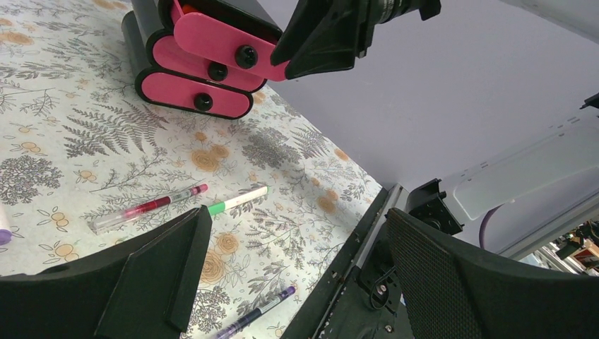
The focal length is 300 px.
Query: Say whether the surface at (366, 62) sits closer to the lens than the surface at (132, 310) does. (Y/N)
Result: N.
Query: Looking at this photo, is the surface at (184, 123) farther from the camera than the surface at (580, 143)? (Y/N)
Result: Y.
Query: Is the surface at (494, 44) farther from the camera than the surface at (221, 289), or is it the other way around?
Result: surface at (494, 44)
Query: 10 cm: is the surface at (209, 305) farther than that from the camera? (Y/N)
Result: Y.
